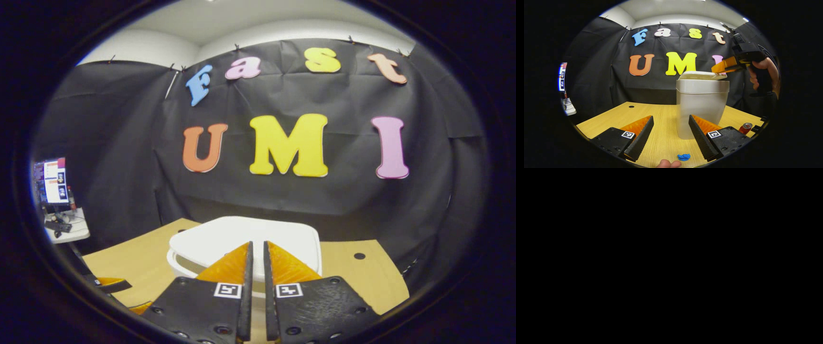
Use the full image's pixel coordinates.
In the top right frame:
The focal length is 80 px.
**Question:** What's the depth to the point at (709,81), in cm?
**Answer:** 20.3 cm

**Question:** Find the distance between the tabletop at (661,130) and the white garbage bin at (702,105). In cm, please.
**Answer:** 25.3 cm

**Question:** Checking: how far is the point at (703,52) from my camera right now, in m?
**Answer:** 0.749 m

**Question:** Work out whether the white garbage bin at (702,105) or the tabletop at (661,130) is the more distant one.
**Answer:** the tabletop

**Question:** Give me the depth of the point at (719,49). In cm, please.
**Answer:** 72.6 cm

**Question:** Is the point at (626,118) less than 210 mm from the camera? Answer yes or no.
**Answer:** no

